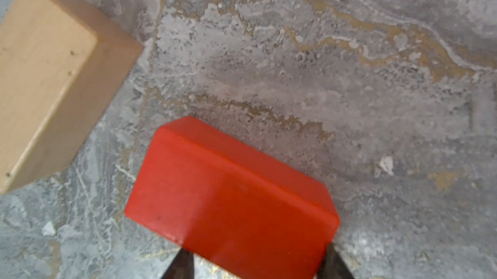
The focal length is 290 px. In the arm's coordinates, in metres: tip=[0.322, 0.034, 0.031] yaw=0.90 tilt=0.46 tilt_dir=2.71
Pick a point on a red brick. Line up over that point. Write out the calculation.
Red brick: at (229, 200)
Spot straight below the gripper: (259, 260)
Error right in the picture ≈ -0.008 m
Error up in the picture ≈ 0.023 m
Picture right, in the arm's axes = (cos(yaw), sin(yaw)) = (cos(0.90), sin(0.90)) = (0.622, 0.783)
Picture up, in the arm's axes = (-sin(yaw), cos(yaw)) = (-0.783, 0.622)
Move = error right × picture right + error up × picture up = -0.008 × (0.622, 0.783) + 0.023 × (-0.783, 0.622) = (-0.023, 0.008) m
Target = tip + move = (0.322, 0.034) + (-0.023, 0.008) = (0.299, 0.042) m
Length of the move = √((-0.023)² + 0.008²) = 0.024 m
Lined up already (within 0.02 m)? 0.024 ≥ 0.02, so no
